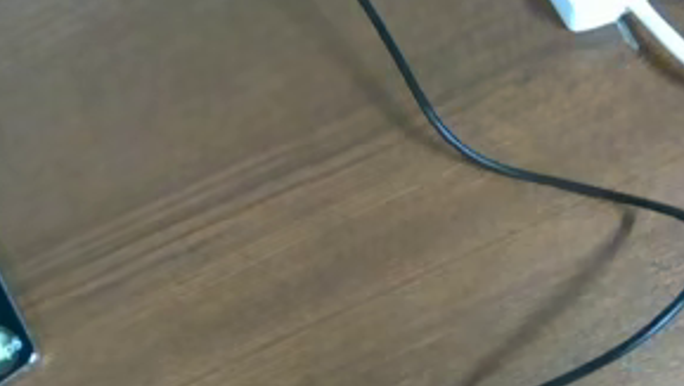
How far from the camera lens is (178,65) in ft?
1.522

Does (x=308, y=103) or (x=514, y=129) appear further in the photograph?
(x=308, y=103)

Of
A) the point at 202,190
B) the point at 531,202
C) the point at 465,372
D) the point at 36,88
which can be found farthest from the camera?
the point at 36,88

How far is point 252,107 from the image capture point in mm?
443

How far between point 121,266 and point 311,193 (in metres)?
0.113

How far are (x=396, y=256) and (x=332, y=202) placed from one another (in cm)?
4.6

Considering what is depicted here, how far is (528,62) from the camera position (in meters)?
0.421

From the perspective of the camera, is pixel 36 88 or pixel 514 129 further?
pixel 36 88

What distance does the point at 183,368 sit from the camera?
0.394 m

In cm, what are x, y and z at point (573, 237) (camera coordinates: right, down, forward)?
(11.3, 2.3, 38.3)

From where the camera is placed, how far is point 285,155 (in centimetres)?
42.8

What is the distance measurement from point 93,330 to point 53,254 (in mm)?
55

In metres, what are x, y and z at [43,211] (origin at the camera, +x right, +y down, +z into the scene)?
(-0.176, 0.011, 0.444)

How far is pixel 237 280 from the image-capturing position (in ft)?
1.332

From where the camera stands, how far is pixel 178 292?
41.0cm

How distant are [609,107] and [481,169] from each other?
0.071 m

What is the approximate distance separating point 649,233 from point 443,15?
0.163 meters

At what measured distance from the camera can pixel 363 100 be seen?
43.2 cm

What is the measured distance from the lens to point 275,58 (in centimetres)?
45.3

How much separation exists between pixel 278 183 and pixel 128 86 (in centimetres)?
11.8

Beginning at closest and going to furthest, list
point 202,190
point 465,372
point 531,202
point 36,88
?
point 465,372
point 531,202
point 202,190
point 36,88

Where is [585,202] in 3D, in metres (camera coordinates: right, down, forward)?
(0.120, 0.005, 0.389)

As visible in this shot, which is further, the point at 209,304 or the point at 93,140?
the point at 93,140
